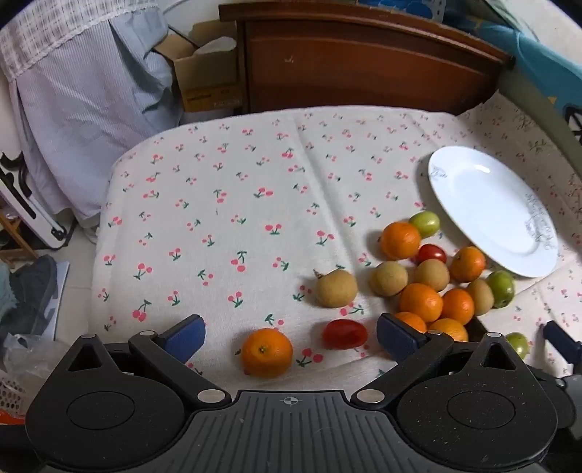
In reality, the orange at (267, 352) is 31 mm wide.
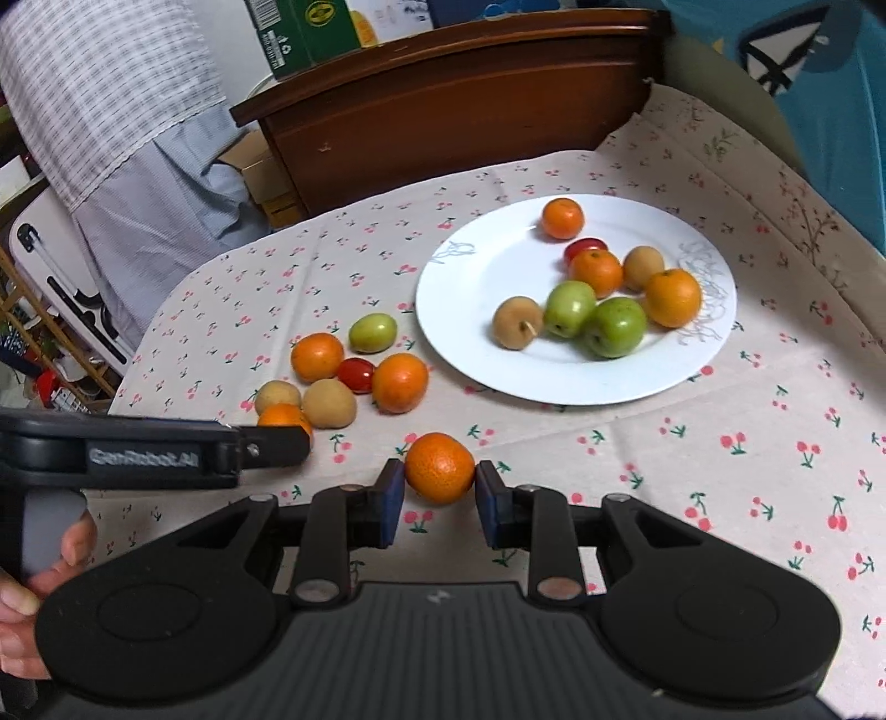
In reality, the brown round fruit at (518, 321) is 29 mm wide.
